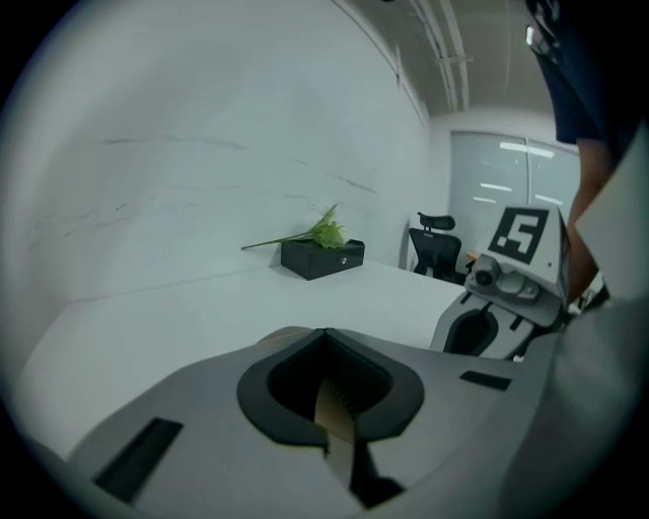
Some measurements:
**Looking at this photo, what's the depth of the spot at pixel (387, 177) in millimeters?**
Measured from the camera, the spot at pixel (387, 177) is 822 millimeters away.

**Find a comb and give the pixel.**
I can't spot any comb.

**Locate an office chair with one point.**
(433, 244)

